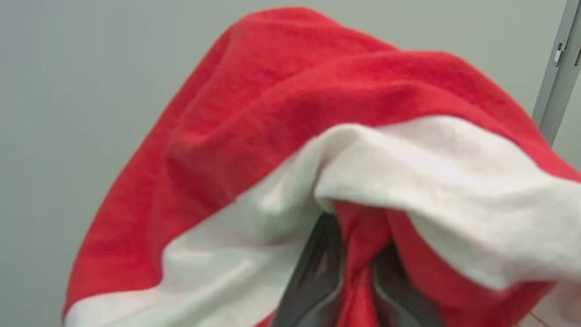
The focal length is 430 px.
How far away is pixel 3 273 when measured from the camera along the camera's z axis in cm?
56.8

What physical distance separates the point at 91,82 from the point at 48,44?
0.053m

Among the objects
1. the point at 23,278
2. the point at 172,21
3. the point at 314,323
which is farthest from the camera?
the point at 23,278

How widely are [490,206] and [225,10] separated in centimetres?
47.7

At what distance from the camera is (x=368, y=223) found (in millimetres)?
87

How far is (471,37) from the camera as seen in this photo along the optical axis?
0.605 metres

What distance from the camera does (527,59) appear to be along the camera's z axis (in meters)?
0.649

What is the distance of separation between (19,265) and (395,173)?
62.1cm

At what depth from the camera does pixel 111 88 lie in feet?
1.672

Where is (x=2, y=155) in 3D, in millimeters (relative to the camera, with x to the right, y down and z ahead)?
(-319, -8, 510)

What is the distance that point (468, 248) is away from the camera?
0.076 meters

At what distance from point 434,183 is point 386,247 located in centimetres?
1.7

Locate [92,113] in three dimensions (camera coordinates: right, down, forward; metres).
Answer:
(-0.222, -0.055, 0.517)

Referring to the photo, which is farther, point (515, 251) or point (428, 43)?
point (428, 43)

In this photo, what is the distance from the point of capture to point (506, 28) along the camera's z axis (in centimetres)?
61.4

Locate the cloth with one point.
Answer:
[345, 119]

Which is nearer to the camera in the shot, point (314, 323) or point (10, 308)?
point (314, 323)

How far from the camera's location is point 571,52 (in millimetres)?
665
